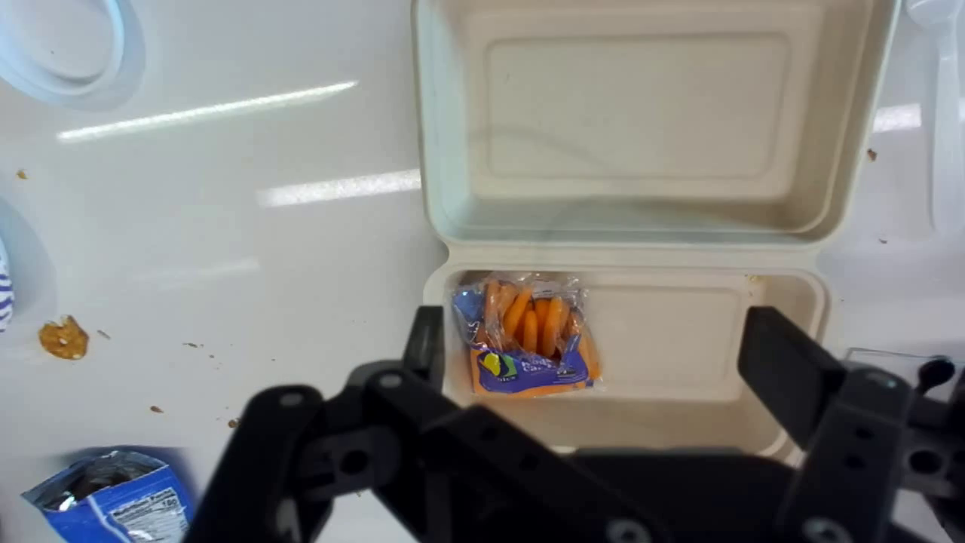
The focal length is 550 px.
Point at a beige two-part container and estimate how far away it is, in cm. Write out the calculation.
Location: (644, 125)
Edge pixels: (436, 230), (834, 230)
Apparent size = 834 - 436 = 398 px
Physical size ≈ 21.6 cm
Distance from the camera = focal length × physical size / apparent size = 550 × 21.6 / 398 = 29.8 cm
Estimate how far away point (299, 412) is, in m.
0.10
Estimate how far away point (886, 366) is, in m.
0.38
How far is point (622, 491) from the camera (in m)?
0.09
